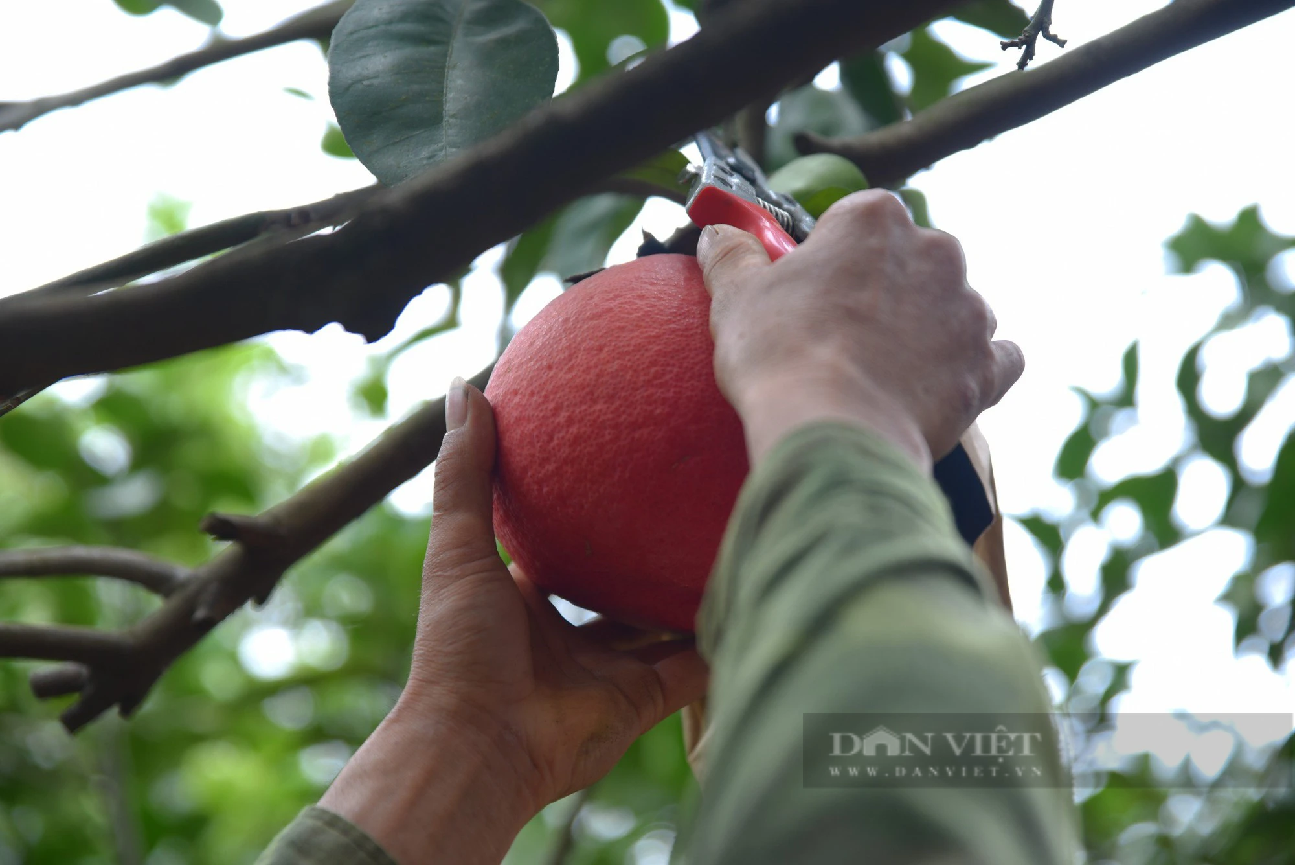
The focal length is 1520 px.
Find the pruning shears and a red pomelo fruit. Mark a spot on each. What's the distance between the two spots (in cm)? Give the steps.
Pruning shears: at (778, 236), depth ≈ 54.3 cm
Red pomelo fruit: at (618, 444), depth ≈ 49.8 cm
Offset across the image ≈ 9.3 cm
Depth offset = 54.3 - 49.8 = 4.5 cm
Straight-line distance = √(offset across the image² + depth offset²) = √(9.3² + 4.5²) = 10.3 cm
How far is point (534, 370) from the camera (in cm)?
53.1
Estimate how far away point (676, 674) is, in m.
0.61
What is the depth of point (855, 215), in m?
0.48
